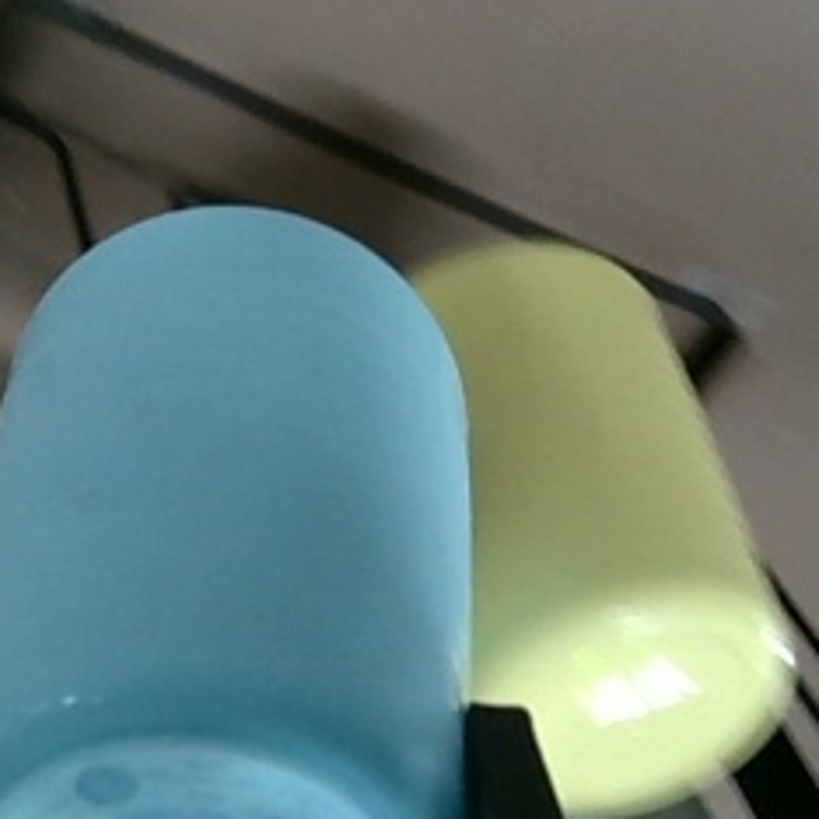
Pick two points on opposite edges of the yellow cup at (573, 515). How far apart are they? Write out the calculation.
True span ≈ 11.9 cm
Endpoints: (472, 252), (682, 797)
Span in pixels = √((682 - 472)² + (797 - 252)²) = 584 px
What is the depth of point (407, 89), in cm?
34.1
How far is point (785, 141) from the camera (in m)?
0.374
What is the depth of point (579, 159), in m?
0.363
